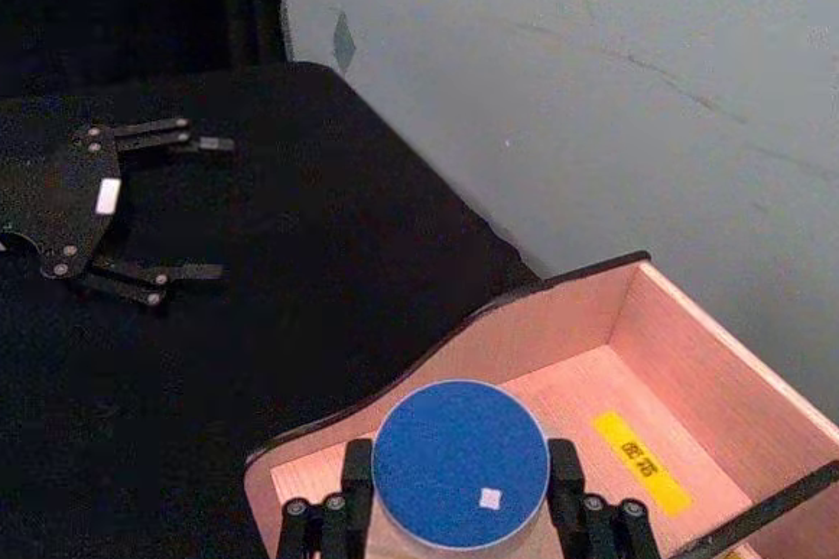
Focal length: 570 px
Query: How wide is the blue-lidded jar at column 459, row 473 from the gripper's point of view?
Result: about 1.8 in
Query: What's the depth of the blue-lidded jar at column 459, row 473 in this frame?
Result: about 5.9 in
